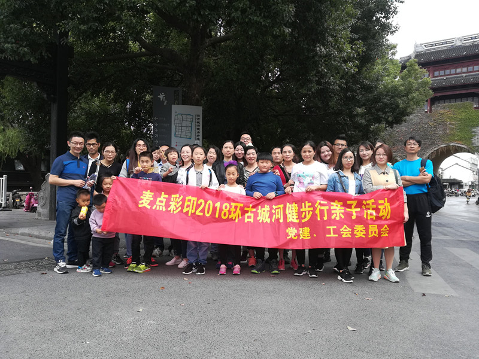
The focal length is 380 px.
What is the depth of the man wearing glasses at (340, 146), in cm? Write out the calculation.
Edge pixels: (343, 134), (336, 157)
Real size ≈ 39.9 cm
Size in the image = √((343 − 336)² + (157 − 134)²) = 24 px
Depth = focal length × real size / size in the image = 380 × 39.9 / 24 = 631.8 cm
